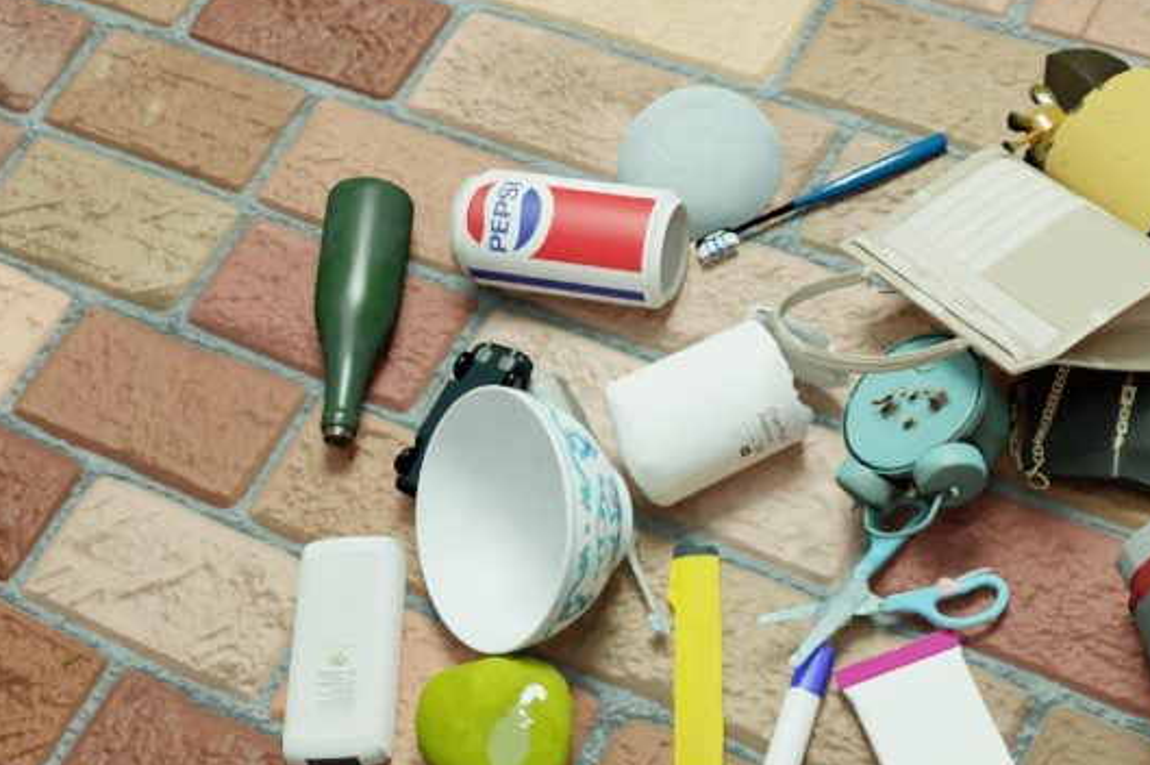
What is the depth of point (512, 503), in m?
1.058
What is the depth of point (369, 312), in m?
1.185
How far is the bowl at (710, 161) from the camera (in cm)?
123.0
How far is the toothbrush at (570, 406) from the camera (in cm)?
113.6
